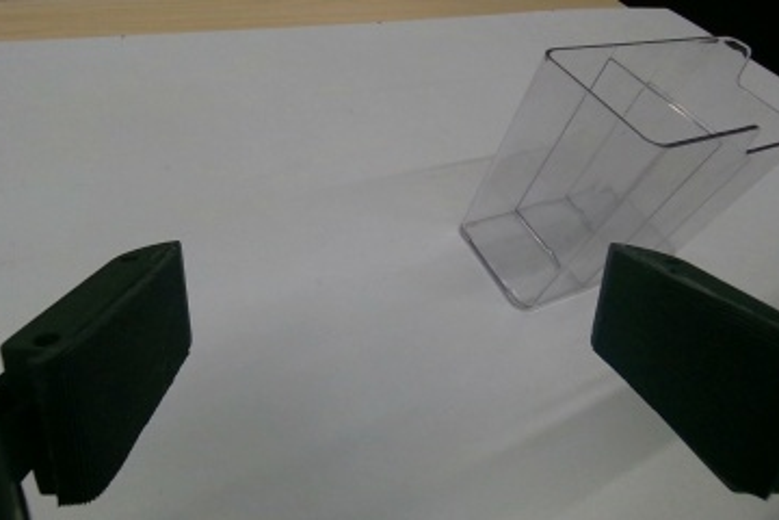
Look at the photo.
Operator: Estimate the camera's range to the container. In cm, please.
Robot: 16.7 centimeters
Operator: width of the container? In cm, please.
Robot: 16.5 centimeters
